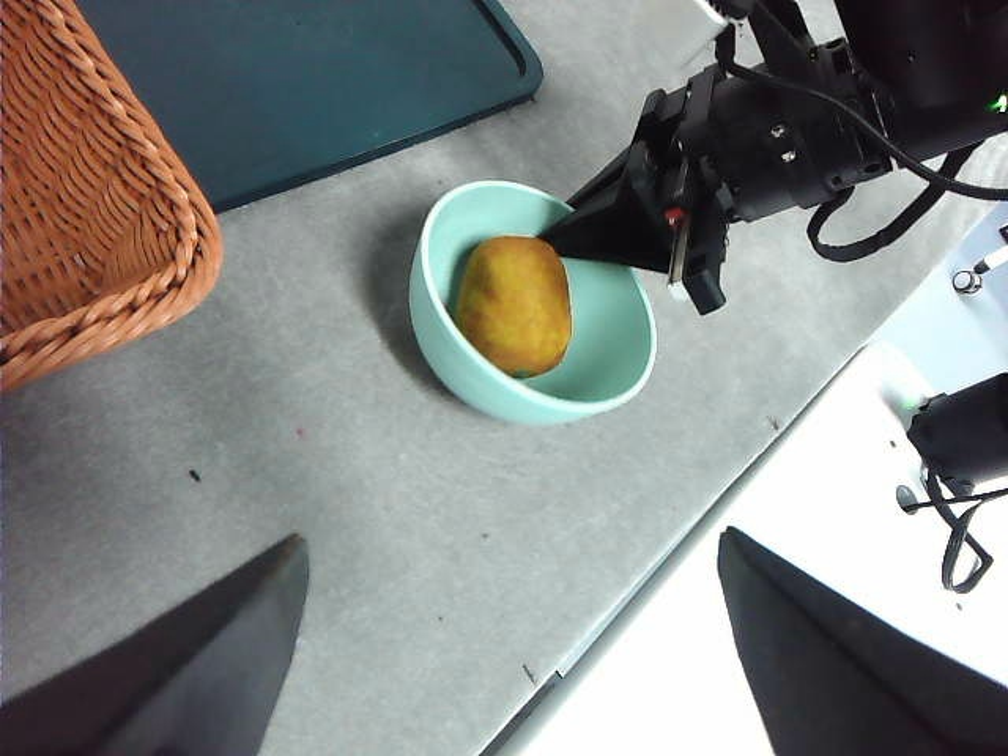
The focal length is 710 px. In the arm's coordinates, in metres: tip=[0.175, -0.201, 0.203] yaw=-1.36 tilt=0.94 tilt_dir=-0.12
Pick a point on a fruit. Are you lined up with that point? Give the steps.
Fruit: pixel (515, 304)
Where the gripper would land if it went straight down: (320, 675)
Gap right in the image: about 0.056 m
Gap up in the image: about 0.150 m
Image right, in the arm's axes = (cos(yaw), sin(yaw)) = (cos(-1.36), sin(-1.36)) = (0.209, -0.978)
Image up, in the arm's axes = (-sin(yaw), cos(yaw)) = (0.978, 0.209)
Move = gap right * image right + gap up * image up = 0.056 * (0.209, -0.978) + 0.150 * (0.978, 0.209) = (0.158, -0.023) m
Goal = tip + move = (0.175, -0.201) + (0.158, -0.023) = (0.333, -0.224) m
Distance to move = sqrt(0.158^2 + (-0.023)^2) = 0.160 m
Lined up (within 0.02 m)? 0.160 >= 0.02, so no
